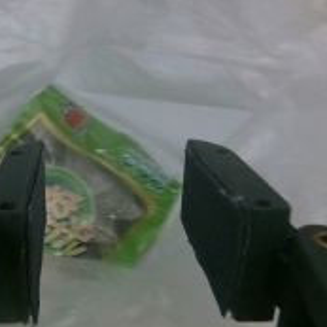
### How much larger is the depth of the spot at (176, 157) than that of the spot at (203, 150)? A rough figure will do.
Around 16 cm, I think.

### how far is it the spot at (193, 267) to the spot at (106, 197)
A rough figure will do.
Looks like 6 cm.

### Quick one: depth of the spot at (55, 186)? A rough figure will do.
It's roughly 23 cm from the lens.

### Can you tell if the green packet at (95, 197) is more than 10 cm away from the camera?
yes

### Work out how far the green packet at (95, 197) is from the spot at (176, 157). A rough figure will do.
It comes to 6 cm.

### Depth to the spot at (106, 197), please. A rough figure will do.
Roughly 23 cm.

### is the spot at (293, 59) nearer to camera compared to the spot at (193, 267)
no

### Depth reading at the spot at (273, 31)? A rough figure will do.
I'd say 33 cm.

